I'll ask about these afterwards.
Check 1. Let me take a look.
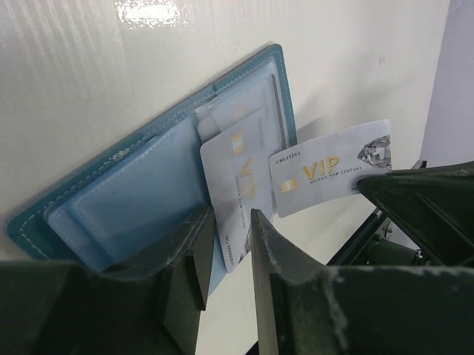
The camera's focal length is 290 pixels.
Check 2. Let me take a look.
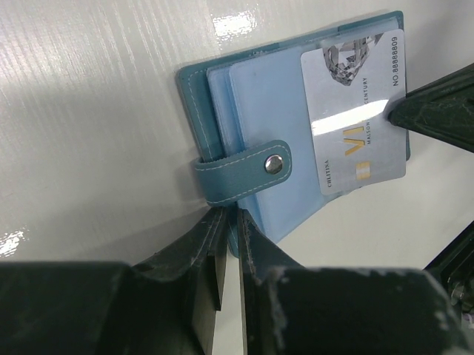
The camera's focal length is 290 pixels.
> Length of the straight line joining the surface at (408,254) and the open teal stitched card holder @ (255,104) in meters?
0.233
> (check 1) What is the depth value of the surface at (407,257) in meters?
0.381
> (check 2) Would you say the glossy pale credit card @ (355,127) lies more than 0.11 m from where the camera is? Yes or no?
Yes.
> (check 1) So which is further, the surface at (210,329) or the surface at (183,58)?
surface at (210,329)
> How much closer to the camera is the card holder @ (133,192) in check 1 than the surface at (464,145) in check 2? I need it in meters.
0.033
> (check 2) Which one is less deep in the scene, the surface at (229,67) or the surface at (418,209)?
surface at (229,67)
